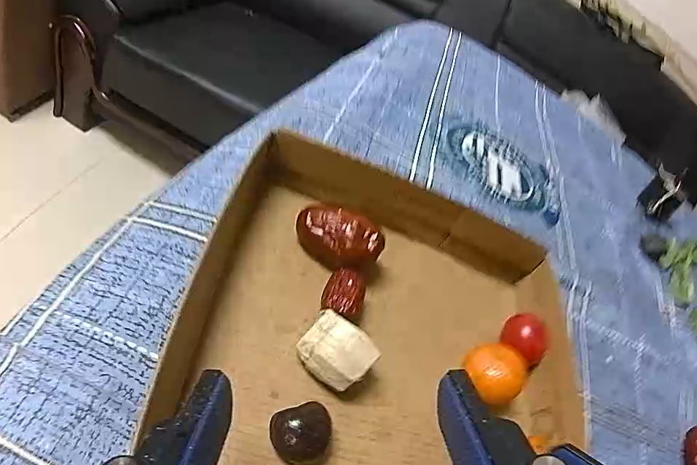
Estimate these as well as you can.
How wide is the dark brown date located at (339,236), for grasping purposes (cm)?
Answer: Around 3 centimetres, I'd say.
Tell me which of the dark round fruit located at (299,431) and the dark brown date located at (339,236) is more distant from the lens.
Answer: The dark brown date.
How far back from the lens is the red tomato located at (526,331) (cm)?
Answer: 25 centimetres or so.
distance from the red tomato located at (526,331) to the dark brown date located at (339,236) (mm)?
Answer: Roughly 125 millimetres.
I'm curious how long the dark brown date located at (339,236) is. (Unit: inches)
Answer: close to 2 inches
